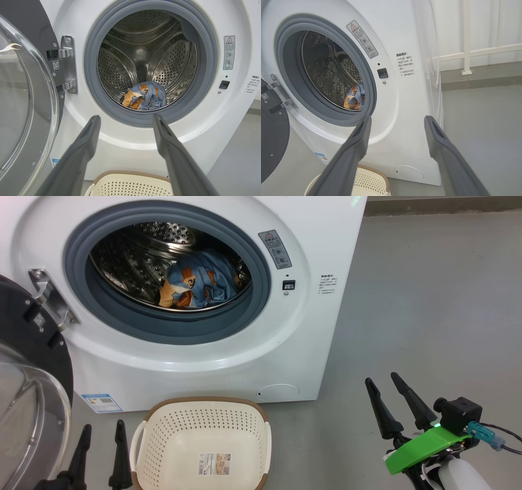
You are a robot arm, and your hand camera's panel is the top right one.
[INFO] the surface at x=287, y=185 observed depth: 0.650 metres
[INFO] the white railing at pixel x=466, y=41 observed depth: 0.903 metres
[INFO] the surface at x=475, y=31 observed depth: 0.891 metres
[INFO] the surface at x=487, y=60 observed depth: 1.009 metres
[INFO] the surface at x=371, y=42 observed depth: 0.270 metres
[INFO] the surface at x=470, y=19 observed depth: 0.861 metres
